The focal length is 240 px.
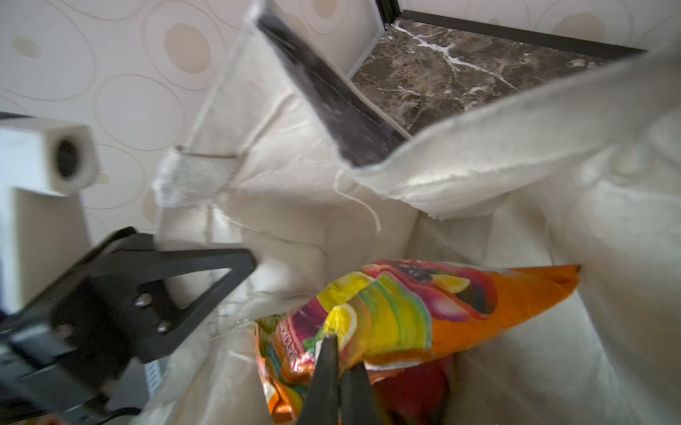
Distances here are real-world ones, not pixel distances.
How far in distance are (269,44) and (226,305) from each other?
6.22 inches

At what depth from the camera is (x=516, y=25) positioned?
0.36 meters

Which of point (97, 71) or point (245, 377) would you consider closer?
point (245, 377)

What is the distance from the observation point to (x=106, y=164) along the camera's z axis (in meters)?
0.35

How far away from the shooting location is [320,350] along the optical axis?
0.08m

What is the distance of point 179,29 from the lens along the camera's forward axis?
12.87 inches

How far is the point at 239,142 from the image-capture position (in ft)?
0.43

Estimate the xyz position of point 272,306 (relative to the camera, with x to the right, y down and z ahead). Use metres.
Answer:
(-0.049, 0.066, 0.174)

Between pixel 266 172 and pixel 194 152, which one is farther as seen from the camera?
pixel 266 172

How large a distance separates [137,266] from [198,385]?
0.248 feet

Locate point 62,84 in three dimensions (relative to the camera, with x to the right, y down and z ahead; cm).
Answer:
(-33.7, -14.4, 28.8)

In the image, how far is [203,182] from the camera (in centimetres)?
13.6

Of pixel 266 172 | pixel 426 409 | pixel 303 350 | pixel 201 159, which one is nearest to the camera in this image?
pixel 303 350

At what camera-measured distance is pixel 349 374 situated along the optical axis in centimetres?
7.1

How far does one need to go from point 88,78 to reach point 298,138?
1.162 feet

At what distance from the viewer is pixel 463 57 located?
0.37m

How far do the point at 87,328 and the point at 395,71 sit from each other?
1.557ft

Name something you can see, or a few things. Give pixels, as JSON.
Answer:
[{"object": "orange-pink packet", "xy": [460, 305]}]
